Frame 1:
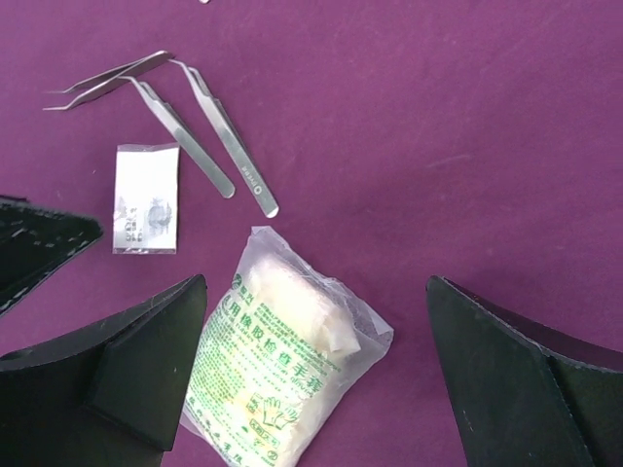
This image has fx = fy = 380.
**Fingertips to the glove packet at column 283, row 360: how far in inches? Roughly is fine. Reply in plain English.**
Something like 2 inches.

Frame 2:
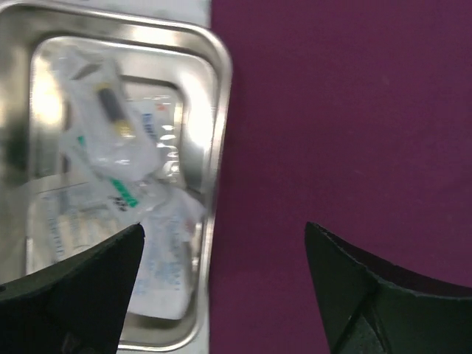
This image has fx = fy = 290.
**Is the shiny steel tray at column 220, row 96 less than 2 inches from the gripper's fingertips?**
nope

